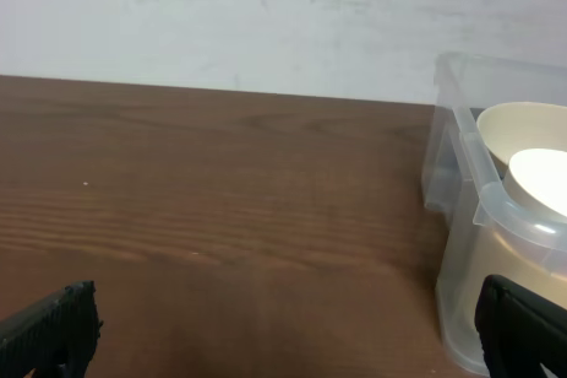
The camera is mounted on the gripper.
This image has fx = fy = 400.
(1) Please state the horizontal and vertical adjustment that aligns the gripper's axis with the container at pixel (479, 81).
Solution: Right: 19.9 centimetres, then down: 3.4 centimetres.
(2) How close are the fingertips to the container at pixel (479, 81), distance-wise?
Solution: About 37.8 centimetres.
